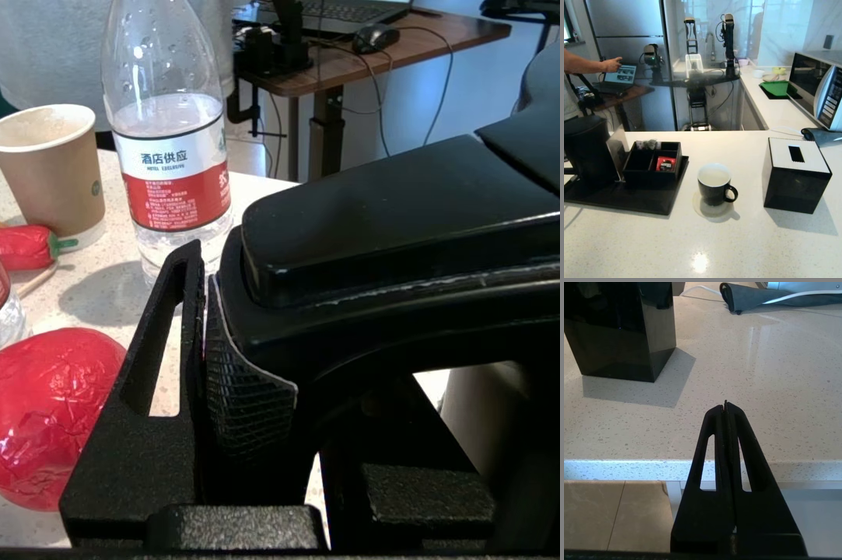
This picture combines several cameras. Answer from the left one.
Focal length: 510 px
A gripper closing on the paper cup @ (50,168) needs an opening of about 2.6in.
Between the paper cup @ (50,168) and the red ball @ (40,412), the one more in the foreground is the red ball.
